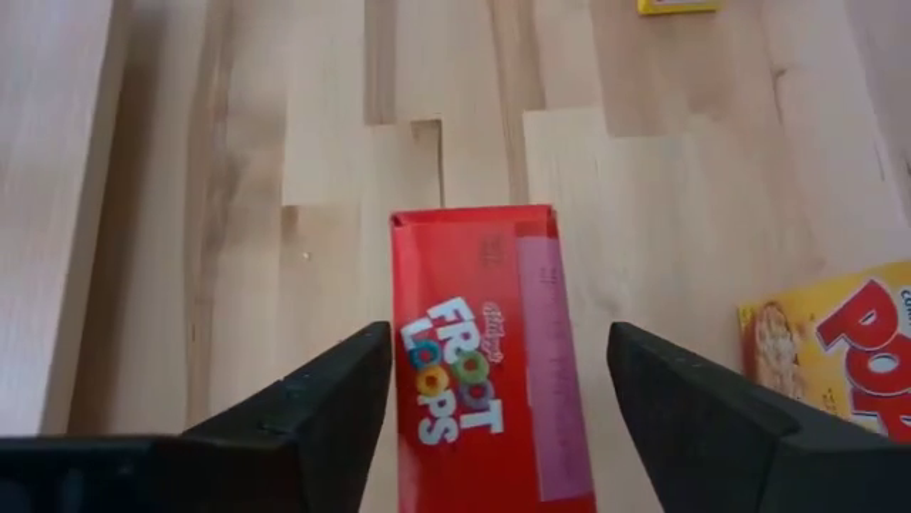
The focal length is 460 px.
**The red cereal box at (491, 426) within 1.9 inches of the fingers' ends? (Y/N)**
Y

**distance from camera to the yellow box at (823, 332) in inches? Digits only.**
6.2

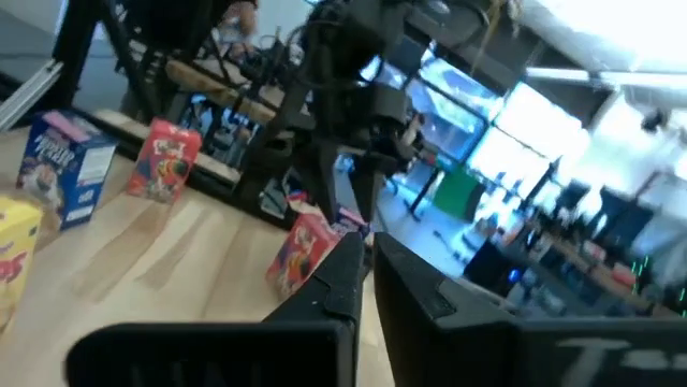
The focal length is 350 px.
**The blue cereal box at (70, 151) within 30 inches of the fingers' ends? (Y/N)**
Y

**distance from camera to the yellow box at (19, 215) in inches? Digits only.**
9.7

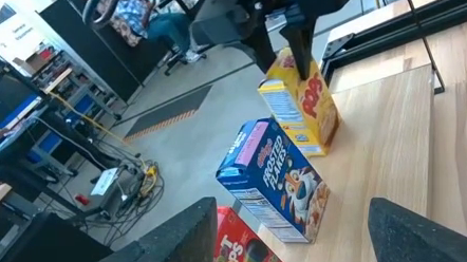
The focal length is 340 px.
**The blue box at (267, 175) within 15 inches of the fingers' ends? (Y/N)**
Y

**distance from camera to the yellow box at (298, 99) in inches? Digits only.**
15.6

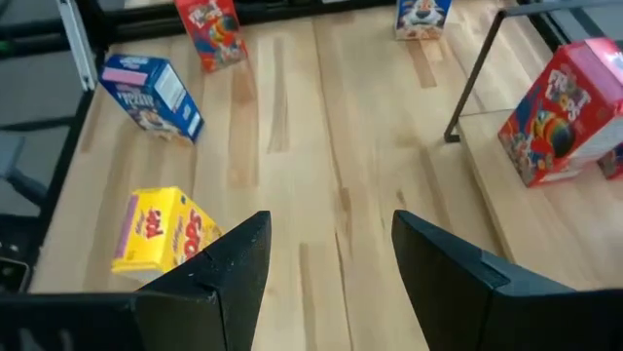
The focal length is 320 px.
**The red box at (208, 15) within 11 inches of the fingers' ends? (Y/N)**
N

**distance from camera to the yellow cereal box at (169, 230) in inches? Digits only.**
10.2

